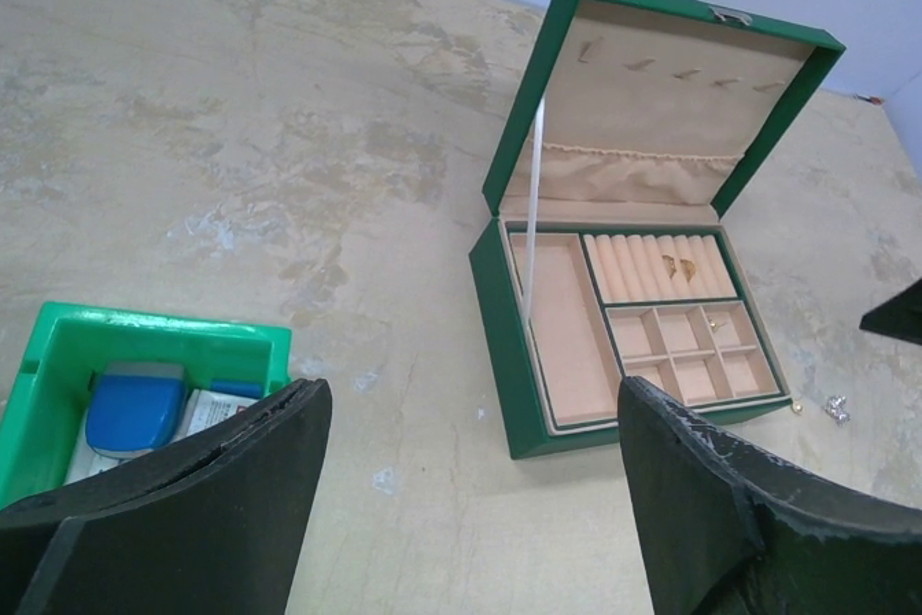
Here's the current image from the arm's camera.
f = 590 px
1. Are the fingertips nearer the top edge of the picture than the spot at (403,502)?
yes
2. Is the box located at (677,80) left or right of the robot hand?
right
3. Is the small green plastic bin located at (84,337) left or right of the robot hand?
left
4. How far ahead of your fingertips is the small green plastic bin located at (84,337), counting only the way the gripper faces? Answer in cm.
10.6 centimetres
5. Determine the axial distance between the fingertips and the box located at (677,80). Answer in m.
0.311 metres
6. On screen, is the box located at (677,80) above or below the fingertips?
above
